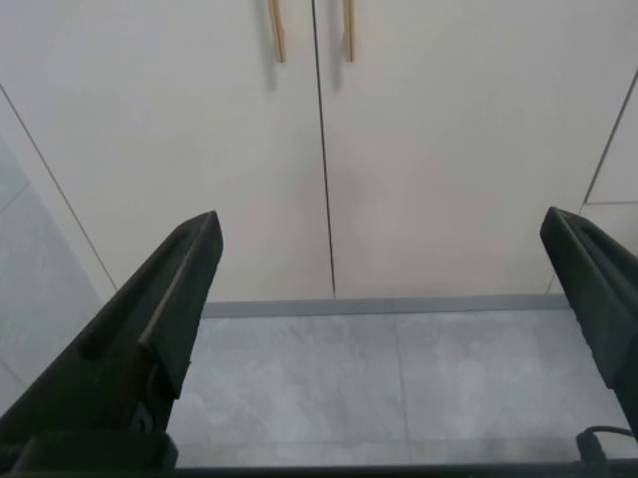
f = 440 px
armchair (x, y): armchair not found
double doors visible: Y
Distance (the point at [289, 409], the point at [508, 410]) (mm): 432
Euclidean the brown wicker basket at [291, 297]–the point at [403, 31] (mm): not in frame
